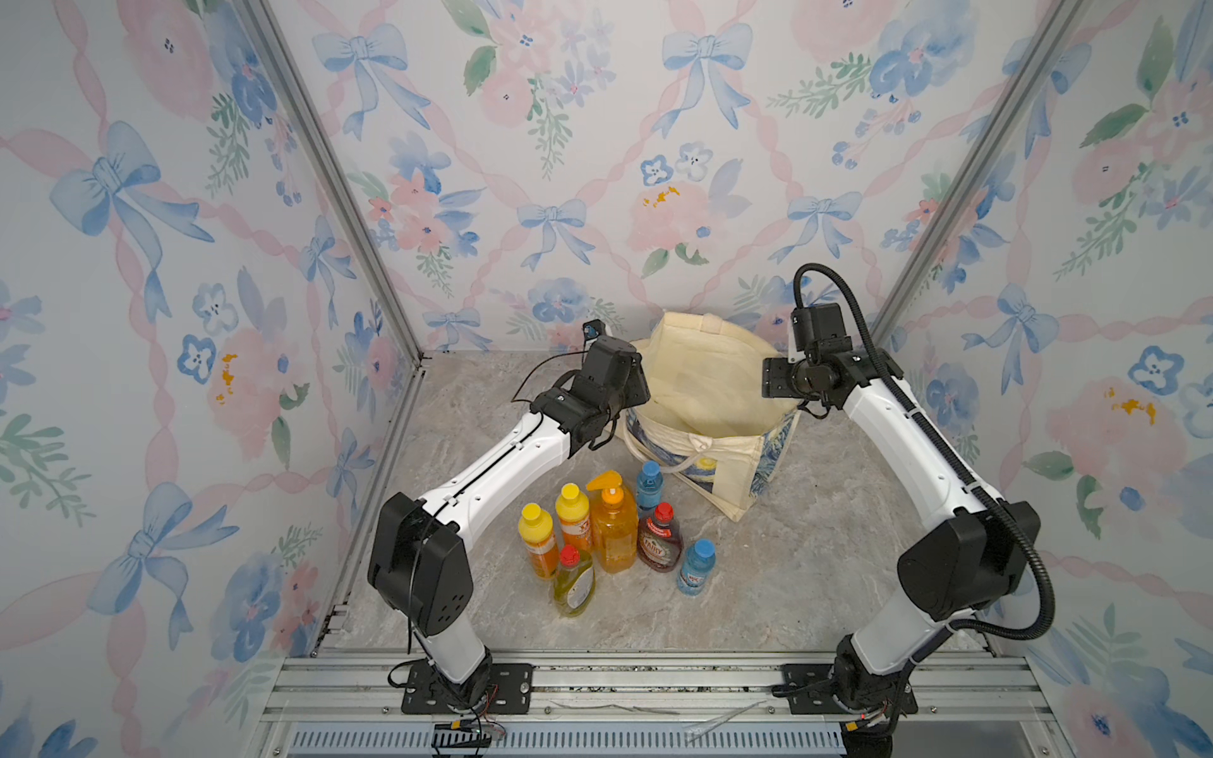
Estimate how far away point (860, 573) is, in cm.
88.2
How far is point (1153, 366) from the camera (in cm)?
59.4
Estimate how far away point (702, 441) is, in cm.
74.8
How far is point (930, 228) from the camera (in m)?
0.986
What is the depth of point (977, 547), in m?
0.442
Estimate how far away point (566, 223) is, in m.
0.997
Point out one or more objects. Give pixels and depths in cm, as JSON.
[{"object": "dark red Fairy bottle", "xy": [660, 544], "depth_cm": 80.3}, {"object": "blue bottle at back", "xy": [649, 486], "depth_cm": 85.9}, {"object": "aluminium base rail frame", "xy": [999, 691], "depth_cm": 77.5}, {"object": "yellow-green red cap bottle", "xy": [575, 583], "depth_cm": 75.0}, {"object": "orange pump soap bottle", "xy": [615, 517], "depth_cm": 79.1}]
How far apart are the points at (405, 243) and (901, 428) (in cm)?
99.2
